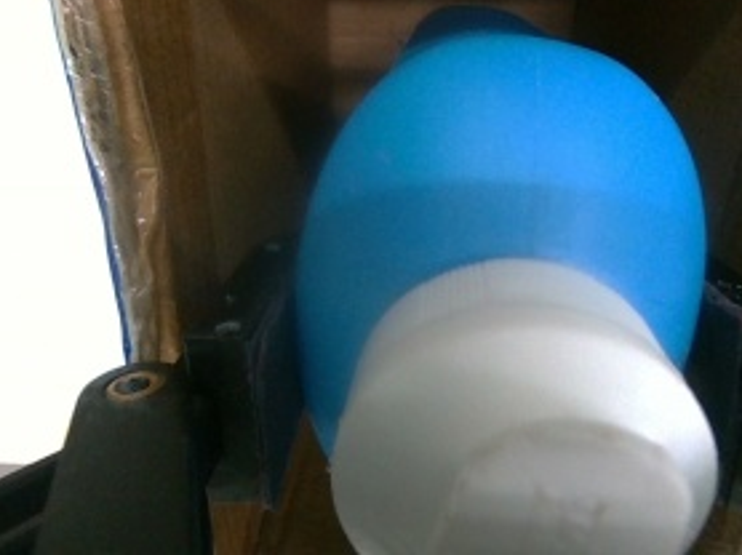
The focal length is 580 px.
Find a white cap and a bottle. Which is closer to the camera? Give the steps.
White cap: at (524, 444), depth: about 5.0 cm
Bottle: at (500, 254), depth: about 7.1 cm
Compare the depths: 5.0 < 7.1
Closer to the camera: white cap
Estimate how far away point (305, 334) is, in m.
0.085
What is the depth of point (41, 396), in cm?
31.9
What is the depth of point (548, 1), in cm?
25.6
